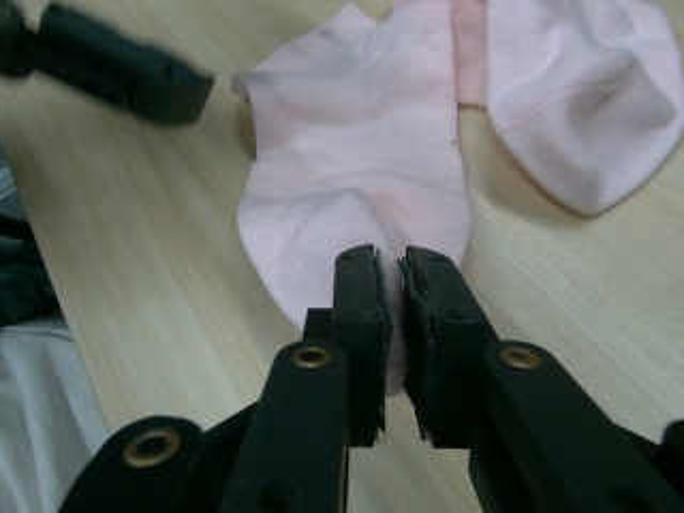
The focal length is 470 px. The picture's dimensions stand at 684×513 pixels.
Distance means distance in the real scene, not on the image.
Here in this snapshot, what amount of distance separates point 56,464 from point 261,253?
0.140 meters

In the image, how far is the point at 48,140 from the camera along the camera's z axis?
23.3 cm

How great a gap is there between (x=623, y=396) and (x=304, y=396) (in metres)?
0.105

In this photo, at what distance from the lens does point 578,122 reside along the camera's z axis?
140 mm

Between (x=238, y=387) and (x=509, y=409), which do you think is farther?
(x=238, y=387)

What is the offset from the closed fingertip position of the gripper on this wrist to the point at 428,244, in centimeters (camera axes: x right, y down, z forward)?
(1.7, -1.0, 3.8)

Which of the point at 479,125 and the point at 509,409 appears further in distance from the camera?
the point at 479,125

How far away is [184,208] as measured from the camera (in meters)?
0.191

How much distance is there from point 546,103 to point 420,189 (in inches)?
1.89

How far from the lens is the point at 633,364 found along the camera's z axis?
12.7 cm

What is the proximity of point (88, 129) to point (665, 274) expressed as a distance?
25.0 cm

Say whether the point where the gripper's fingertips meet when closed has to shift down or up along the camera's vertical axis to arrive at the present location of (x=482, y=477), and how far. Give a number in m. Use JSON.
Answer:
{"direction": "down", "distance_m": 0.028}

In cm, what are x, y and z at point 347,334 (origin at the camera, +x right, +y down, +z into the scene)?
(0.1, 1.3, 7.5)

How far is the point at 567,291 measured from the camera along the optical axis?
140 mm

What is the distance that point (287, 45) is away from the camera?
0.218 meters

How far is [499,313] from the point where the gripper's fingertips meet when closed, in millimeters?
49

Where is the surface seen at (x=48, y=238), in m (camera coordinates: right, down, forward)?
(-0.126, -0.008, 0.201)

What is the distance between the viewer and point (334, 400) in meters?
0.060

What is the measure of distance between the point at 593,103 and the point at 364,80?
90 mm

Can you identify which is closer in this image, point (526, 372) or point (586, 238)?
point (526, 372)

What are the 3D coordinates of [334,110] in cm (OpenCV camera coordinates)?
(-0.3, -6.1, 19.2)

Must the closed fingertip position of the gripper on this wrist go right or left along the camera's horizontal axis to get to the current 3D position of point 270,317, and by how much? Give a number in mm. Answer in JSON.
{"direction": "left", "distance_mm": 35}

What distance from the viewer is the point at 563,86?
139 mm

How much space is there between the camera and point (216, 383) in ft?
0.503

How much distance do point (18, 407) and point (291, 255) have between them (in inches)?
6.74

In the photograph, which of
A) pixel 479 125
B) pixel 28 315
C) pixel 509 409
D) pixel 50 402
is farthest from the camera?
pixel 28 315

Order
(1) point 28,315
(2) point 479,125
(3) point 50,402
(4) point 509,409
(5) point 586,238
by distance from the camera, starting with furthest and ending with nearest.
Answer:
(1) point 28,315 → (3) point 50,402 → (2) point 479,125 → (5) point 586,238 → (4) point 509,409
